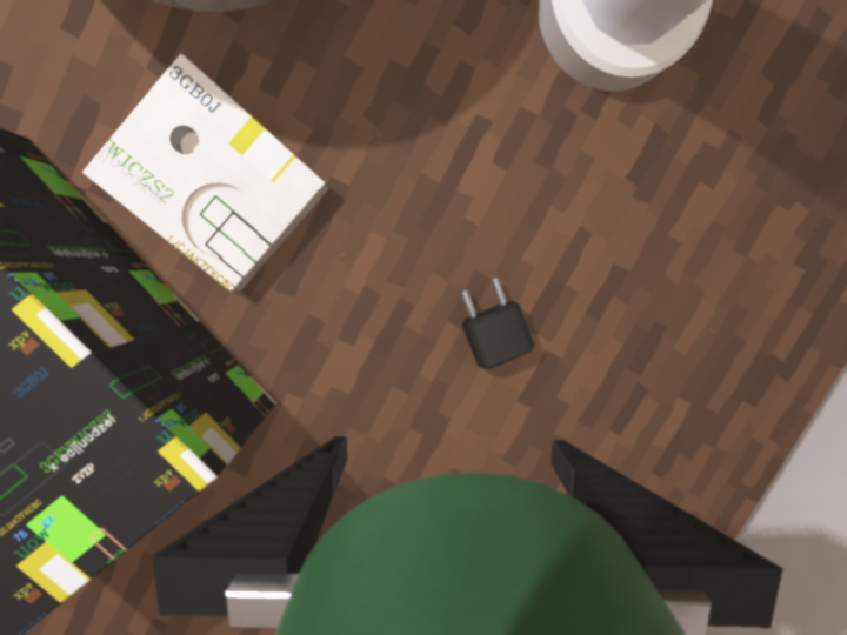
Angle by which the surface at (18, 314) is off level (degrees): 0
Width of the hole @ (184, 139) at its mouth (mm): 14
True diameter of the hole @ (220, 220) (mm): 38
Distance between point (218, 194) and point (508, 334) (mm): 172
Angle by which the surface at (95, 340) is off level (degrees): 90
